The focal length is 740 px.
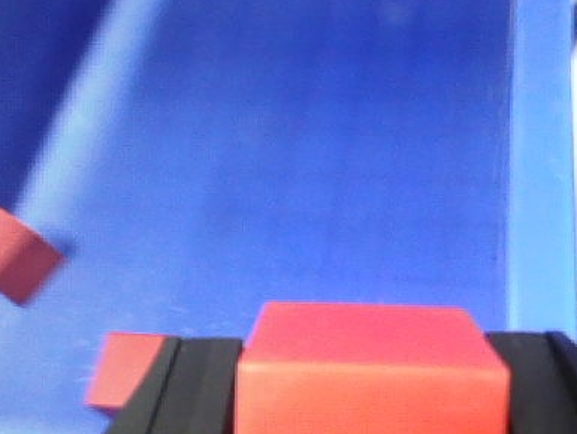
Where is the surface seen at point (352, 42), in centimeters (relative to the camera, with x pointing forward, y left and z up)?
(46.0, -4.0, 11.0)

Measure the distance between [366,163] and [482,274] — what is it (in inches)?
3.66

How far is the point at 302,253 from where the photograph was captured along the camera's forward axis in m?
0.391

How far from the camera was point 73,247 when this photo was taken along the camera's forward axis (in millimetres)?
426

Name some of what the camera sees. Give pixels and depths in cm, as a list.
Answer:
- red cube (366, 431): 9.2 cm

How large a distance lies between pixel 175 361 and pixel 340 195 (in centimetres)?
30.3

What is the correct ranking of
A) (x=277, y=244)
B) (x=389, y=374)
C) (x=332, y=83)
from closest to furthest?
(x=389, y=374)
(x=277, y=244)
(x=332, y=83)

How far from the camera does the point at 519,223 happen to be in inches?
8.16

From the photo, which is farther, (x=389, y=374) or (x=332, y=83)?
(x=332, y=83)

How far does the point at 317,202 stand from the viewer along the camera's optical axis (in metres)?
0.405

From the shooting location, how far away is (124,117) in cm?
46.9

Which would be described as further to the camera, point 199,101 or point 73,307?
point 199,101

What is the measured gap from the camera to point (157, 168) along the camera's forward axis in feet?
1.453

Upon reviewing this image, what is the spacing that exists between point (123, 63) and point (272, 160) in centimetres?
13.8

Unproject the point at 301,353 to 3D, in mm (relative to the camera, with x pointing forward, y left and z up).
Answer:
(95, -2, -17)

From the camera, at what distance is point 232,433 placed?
9.5cm

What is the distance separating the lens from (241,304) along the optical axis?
15.09 inches

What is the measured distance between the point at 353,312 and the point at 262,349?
0.069ft
